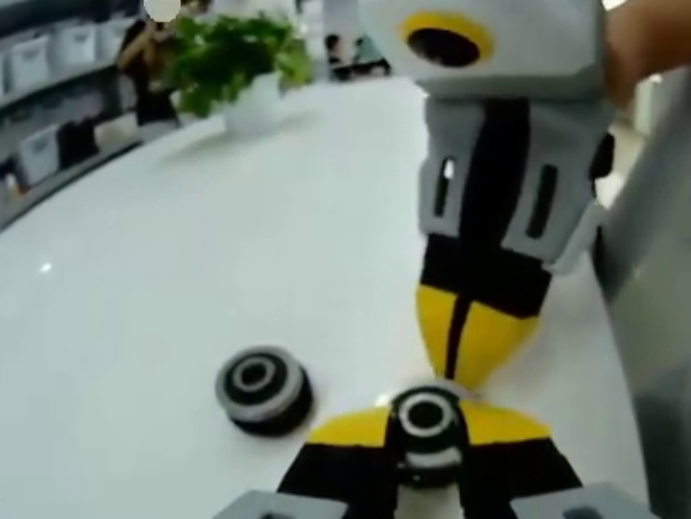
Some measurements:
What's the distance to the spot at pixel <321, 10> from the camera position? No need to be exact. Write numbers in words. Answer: three hundred eighty-one centimetres
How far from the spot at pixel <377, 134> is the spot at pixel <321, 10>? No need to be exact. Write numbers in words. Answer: four hundred thirty-eight centimetres
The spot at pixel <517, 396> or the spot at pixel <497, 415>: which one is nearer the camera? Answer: the spot at pixel <497, 415>
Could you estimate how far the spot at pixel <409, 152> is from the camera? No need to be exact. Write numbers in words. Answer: forty-six centimetres
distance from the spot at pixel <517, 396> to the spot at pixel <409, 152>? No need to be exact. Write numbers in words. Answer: thirty-eight centimetres
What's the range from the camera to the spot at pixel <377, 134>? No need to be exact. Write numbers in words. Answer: fifty-seven centimetres
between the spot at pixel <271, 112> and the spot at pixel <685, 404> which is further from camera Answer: the spot at pixel <271, 112>
